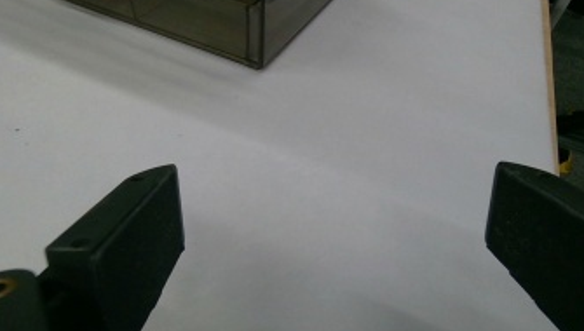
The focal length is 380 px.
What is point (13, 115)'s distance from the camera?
0.161 meters

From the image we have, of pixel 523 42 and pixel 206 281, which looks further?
pixel 523 42

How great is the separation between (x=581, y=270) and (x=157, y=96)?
0.545 ft

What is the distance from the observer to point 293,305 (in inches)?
4.63

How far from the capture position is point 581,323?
68 millimetres

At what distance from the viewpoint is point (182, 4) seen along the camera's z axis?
18.9cm

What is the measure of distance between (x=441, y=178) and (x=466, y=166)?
0.049ft

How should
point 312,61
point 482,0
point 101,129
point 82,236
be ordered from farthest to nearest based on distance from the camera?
1. point 482,0
2. point 312,61
3. point 101,129
4. point 82,236

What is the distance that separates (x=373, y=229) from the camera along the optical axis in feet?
0.450

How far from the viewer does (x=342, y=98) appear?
0.610 ft

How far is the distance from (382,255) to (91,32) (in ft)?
0.626

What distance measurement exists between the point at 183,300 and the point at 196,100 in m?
0.094

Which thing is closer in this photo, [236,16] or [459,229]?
[459,229]

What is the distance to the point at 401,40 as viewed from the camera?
0.746 feet

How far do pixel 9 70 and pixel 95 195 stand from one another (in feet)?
0.309

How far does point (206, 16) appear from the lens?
0.186m

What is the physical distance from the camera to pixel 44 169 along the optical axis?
144 millimetres

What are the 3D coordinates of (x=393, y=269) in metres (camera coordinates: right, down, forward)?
(0.034, 0.035, 0.127)

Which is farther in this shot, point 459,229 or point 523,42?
point 523,42

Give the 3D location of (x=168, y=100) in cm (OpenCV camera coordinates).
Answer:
(-5.7, -3.0, 17.5)

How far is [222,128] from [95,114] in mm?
55

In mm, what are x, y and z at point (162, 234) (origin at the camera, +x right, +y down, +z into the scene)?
(-27, 15, 82)

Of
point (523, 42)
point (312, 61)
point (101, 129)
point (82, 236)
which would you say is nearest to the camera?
point (82, 236)
